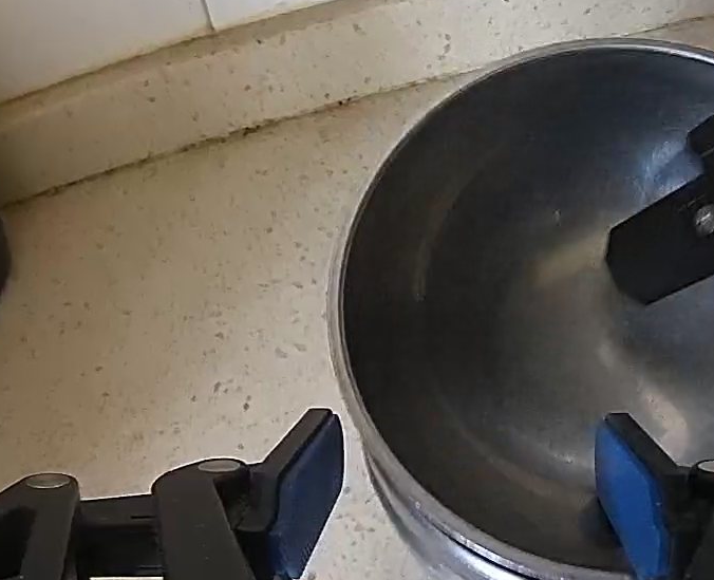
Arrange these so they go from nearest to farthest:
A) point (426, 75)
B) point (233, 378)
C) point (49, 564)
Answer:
point (49, 564) → point (233, 378) → point (426, 75)

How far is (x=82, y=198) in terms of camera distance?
12.13 inches

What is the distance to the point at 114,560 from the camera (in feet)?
0.306

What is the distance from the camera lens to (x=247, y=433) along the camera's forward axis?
0.236 meters

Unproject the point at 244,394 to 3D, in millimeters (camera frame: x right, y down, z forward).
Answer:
(-35, 33, 245)

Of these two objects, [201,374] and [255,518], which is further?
[201,374]

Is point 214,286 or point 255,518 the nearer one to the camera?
point 255,518

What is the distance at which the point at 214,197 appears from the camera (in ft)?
0.977

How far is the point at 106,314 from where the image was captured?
271 millimetres

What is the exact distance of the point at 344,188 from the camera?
28.9cm

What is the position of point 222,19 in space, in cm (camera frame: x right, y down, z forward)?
(-5.4, -10.2, 28.9)

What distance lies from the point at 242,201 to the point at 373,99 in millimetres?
69

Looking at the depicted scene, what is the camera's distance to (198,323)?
0.863 ft

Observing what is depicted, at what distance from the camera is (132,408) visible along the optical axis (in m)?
0.247

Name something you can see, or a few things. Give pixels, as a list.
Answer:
- stacked bowls (625, 316)

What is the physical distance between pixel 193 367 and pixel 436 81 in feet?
0.506

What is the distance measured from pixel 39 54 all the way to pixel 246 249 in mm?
114

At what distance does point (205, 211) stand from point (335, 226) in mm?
52
